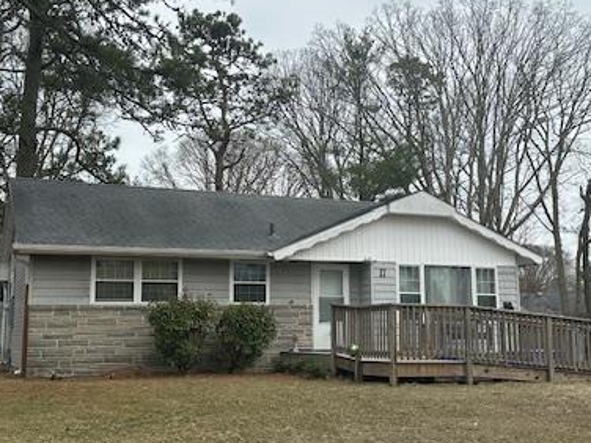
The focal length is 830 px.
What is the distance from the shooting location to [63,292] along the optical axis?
54.4 ft

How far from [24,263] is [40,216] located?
121cm

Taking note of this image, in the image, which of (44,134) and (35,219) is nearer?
(35,219)

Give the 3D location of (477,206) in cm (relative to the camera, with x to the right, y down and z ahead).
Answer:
(799, -66, 3624)

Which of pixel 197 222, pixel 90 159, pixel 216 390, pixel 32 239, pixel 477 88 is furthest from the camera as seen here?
pixel 477 88

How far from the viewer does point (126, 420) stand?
1031 centimetres

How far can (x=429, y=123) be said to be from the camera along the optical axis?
121ft

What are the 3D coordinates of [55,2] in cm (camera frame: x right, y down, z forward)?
(-515, -472, 1788)

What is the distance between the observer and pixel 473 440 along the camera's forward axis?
31.6 ft

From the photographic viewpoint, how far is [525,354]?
15.6m

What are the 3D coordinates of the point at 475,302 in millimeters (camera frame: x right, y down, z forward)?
(4365, 1962, 20004)

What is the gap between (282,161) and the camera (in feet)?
140

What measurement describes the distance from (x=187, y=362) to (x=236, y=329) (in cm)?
117

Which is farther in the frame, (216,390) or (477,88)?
(477,88)

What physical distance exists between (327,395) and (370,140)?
86.2ft

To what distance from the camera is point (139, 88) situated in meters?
16.7

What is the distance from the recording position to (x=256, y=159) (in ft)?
141

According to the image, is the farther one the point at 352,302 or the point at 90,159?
the point at 90,159

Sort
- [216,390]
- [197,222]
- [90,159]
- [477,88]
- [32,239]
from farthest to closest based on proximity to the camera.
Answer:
1. [477,88]
2. [90,159]
3. [197,222]
4. [32,239]
5. [216,390]

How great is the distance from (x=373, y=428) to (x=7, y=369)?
11.0 m

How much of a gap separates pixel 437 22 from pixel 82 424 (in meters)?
29.3

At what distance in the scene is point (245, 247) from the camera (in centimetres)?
1815

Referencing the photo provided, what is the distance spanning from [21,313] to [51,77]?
5421 millimetres
